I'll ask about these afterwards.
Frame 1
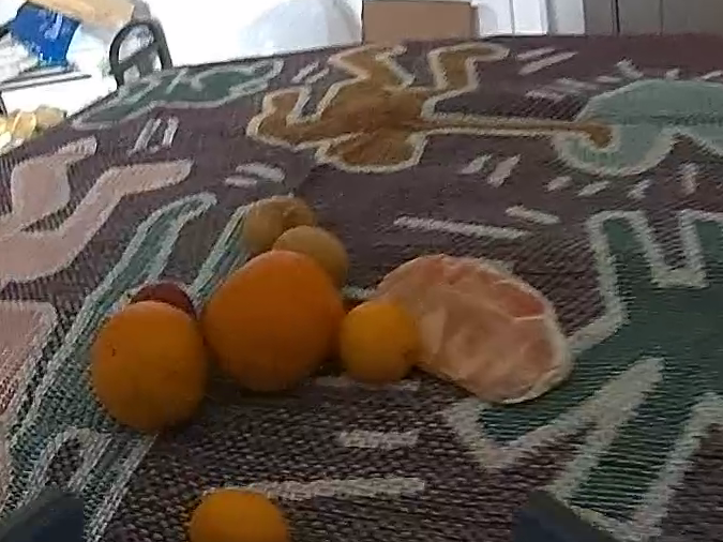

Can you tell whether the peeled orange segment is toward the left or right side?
right
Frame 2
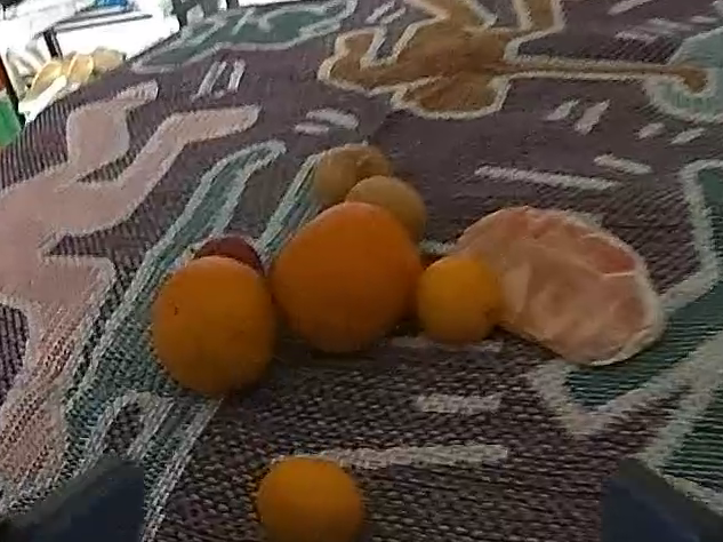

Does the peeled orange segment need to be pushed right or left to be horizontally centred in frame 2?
left
